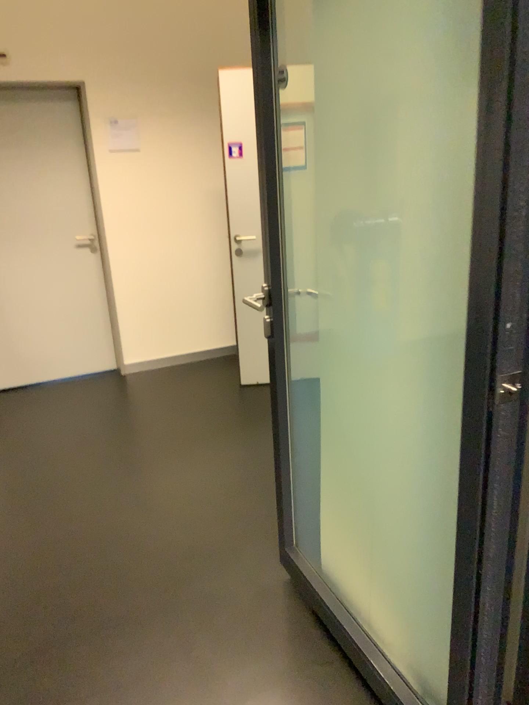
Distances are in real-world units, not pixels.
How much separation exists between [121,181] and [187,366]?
55.6 inches

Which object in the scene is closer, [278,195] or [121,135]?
[278,195]

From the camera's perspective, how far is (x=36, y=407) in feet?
12.7

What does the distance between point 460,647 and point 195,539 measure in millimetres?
1374

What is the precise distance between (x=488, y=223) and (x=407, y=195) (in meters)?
0.39

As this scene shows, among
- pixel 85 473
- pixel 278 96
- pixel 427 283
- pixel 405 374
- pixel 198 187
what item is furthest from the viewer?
pixel 198 187

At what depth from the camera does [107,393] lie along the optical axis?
4039mm

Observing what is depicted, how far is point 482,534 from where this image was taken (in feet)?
3.55

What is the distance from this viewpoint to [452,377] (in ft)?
4.10

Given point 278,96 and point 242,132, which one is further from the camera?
point 242,132

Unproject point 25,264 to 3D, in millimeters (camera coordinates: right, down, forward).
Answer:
(-1648, -556, 4078)

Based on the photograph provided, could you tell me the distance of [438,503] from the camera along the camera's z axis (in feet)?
4.52

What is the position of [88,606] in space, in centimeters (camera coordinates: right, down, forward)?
(-61, 91, 205)

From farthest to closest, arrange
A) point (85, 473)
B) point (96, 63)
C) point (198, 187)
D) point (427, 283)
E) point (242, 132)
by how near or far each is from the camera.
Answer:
point (198, 187), point (96, 63), point (242, 132), point (85, 473), point (427, 283)

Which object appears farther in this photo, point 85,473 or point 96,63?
point 96,63

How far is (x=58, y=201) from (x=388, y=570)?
341 centimetres

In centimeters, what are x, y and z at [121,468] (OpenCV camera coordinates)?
(-72, 63, 300)

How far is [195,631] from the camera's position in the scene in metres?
1.90

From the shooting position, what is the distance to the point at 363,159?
1412 millimetres

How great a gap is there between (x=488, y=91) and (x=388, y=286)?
23.1 inches

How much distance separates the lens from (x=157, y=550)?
2320 mm

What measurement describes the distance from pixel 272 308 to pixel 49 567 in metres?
1.37

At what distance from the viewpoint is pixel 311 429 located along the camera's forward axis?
180 centimetres
